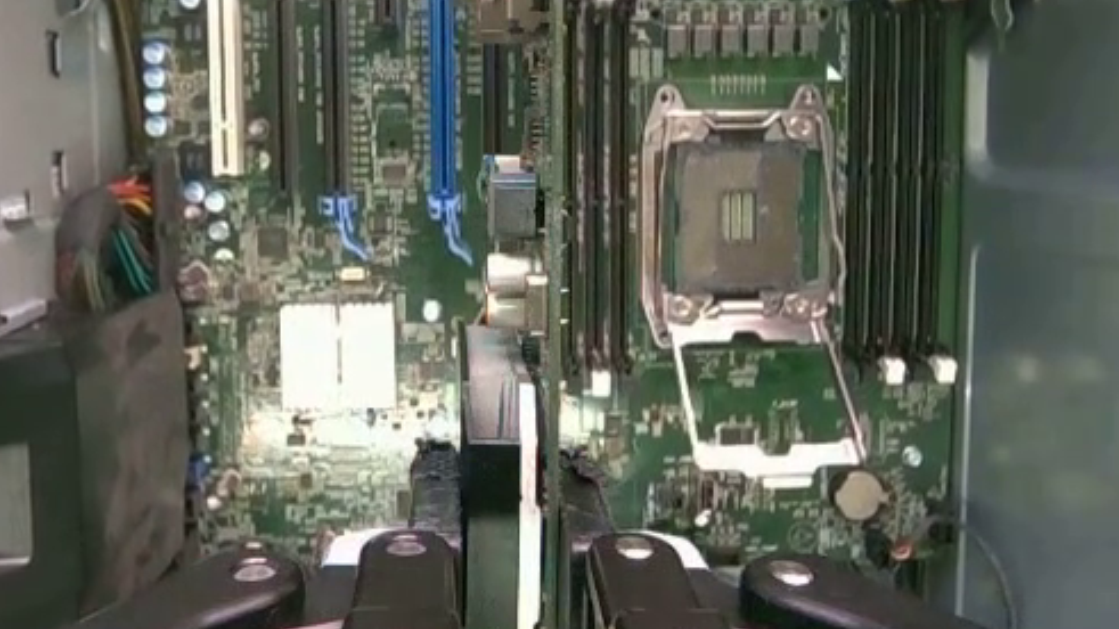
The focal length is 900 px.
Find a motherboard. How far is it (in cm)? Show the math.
Position in the image: (728, 110)
Edge pixels: (182, 195), (956, 170)
Size in the image = √((956 - 182)² + (195 - 170)²) = 774 px
Actual size ≈ 30.5 cm
Distance = focal length · actual size / size in the image = 900 · 30.5 / 774 = 35.5 cm
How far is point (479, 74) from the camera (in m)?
0.348
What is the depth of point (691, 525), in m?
0.363
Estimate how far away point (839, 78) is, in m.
0.353
